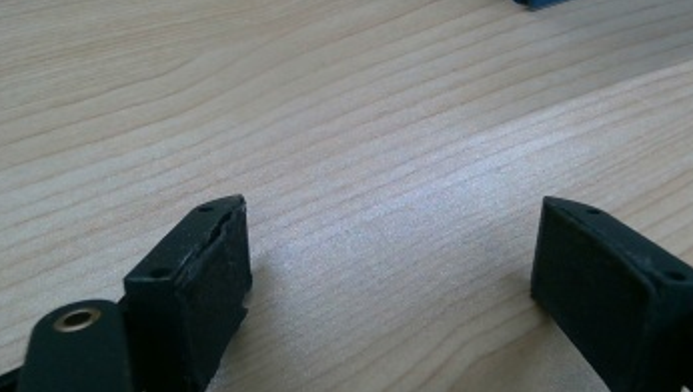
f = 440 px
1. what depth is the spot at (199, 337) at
2.8 in
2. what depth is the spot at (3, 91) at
5.4 in
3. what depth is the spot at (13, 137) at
5.1 in
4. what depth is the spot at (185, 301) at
2.6 in
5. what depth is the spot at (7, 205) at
4.6 in
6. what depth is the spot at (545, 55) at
5.7 in
